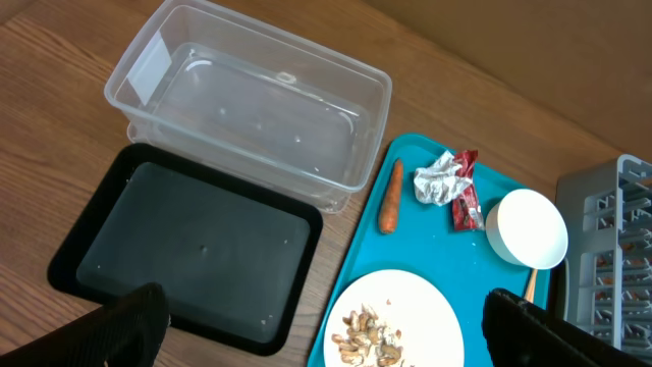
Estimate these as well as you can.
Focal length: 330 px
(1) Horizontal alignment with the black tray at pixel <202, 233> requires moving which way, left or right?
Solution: left
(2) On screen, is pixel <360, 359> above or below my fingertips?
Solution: below
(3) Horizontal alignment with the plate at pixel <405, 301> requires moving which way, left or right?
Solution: right
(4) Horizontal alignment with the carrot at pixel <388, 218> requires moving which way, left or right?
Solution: right
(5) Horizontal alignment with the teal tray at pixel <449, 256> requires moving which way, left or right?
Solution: right
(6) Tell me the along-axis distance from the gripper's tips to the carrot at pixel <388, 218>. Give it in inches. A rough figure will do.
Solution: around 13 in
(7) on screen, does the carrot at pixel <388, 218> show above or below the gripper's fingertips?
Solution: above
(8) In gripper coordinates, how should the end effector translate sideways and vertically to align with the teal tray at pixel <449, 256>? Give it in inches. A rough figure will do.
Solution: right by 7 in / down by 10 in
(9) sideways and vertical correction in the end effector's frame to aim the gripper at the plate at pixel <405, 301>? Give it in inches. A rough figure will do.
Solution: right by 4 in / down by 11 in
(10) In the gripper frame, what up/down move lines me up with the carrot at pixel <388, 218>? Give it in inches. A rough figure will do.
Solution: down by 7 in
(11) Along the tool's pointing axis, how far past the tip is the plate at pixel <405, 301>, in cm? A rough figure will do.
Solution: around 27 cm
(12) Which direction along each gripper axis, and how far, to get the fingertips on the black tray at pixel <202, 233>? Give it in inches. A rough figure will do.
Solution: left by 6 in / down by 7 in / forward by 11 in
